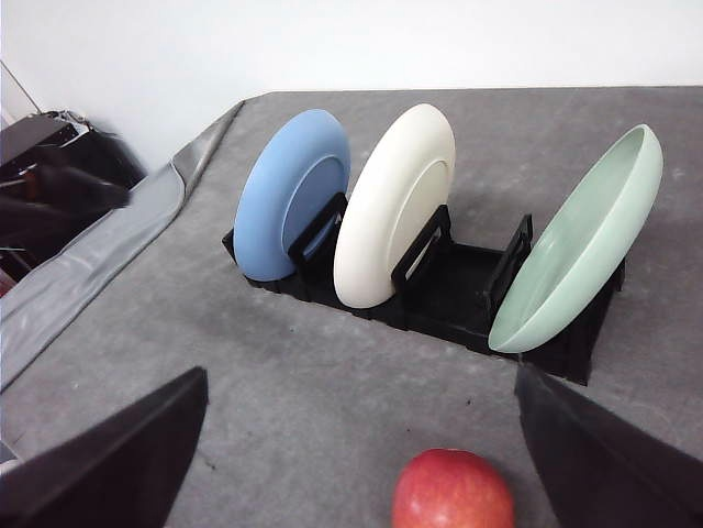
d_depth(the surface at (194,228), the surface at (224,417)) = 29 cm
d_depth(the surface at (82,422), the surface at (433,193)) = 9 cm
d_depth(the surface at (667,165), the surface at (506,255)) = 11 cm
